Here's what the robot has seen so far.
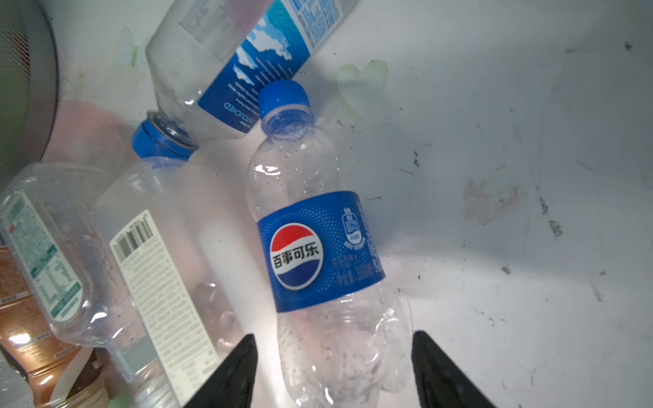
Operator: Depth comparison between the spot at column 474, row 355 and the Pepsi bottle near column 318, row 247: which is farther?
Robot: the spot at column 474, row 355
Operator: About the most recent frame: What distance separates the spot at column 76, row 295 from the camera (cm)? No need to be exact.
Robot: approx. 13 centimetres
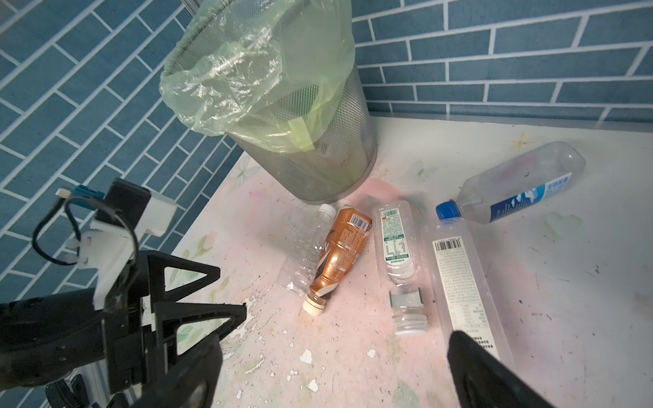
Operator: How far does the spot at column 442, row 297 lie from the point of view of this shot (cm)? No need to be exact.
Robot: approx. 26 centimetres
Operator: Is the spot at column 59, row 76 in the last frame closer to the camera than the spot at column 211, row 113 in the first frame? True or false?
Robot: false
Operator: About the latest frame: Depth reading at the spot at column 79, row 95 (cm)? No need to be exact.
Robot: approx. 46 centimetres
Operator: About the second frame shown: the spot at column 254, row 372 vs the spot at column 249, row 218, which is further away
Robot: the spot at column 249, row 218
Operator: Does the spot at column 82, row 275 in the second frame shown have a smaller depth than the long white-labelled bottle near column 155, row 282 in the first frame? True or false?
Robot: false
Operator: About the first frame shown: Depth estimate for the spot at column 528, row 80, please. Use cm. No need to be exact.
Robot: approx. 13 centimetres
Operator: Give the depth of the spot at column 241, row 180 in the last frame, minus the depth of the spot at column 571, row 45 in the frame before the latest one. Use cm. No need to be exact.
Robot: 51 centimetres
